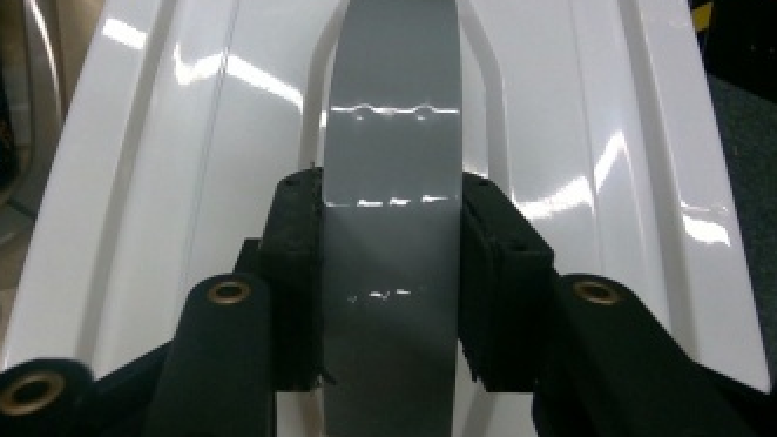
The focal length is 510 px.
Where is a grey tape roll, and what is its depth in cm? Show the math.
Pixel: (395, 198)
Edges: (326, 208), (459, 211)
Size in pixels = √((459 - 326)² + (211 - 208)²) = 133 px
Actual size ≈ 2.3 cm
Depth = focal length · actual size / size in pixels = 510 · 2.3 / 133 = 8.8 cm
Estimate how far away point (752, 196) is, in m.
1.084
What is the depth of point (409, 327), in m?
0.087
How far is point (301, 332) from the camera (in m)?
0.074
